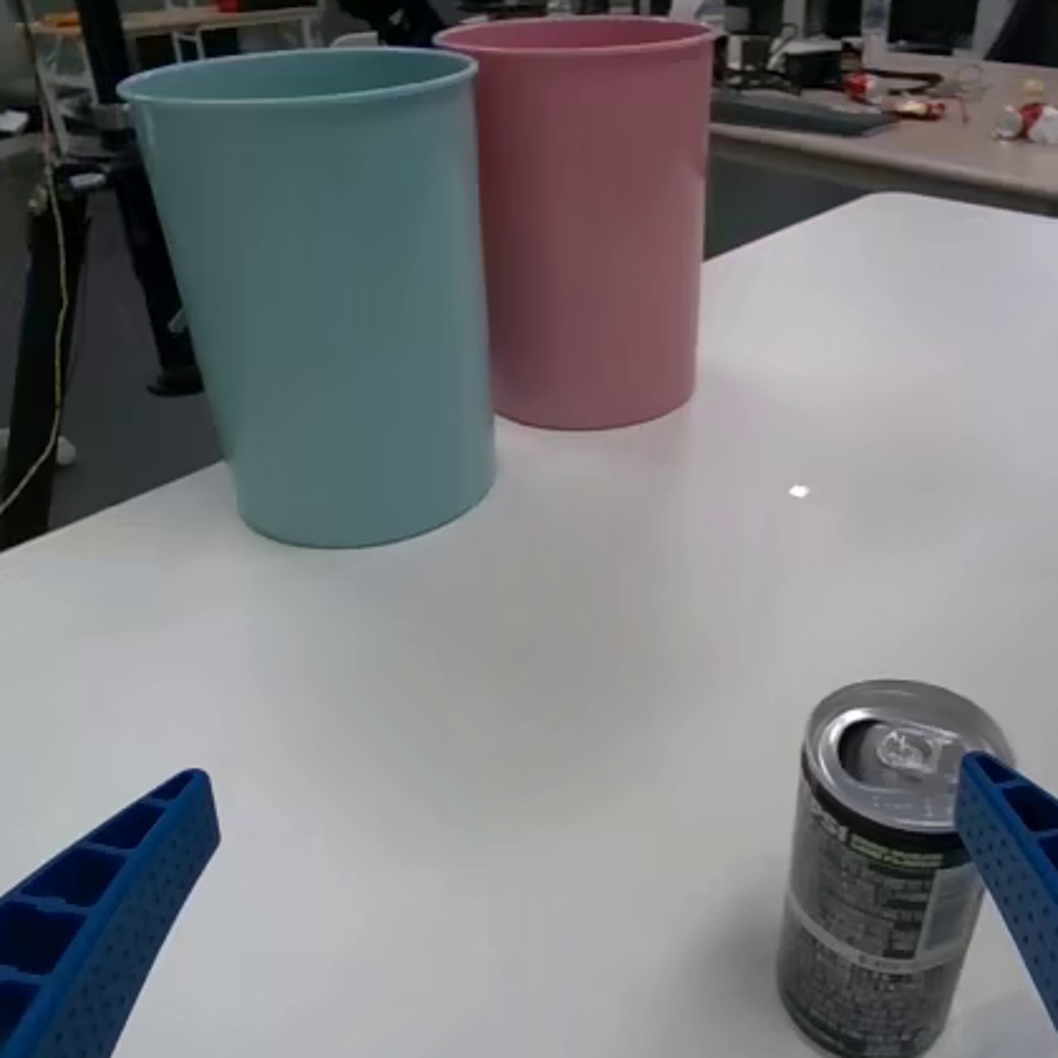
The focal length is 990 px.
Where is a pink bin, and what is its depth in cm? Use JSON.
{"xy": [593, 167], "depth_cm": 53.6}
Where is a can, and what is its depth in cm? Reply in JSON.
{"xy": [882, 905], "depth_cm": 24.6}
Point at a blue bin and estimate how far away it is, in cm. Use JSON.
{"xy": [328, 258], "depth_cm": 43.5}
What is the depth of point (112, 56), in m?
0.791
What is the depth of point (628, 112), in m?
0.525
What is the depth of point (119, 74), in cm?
80.0
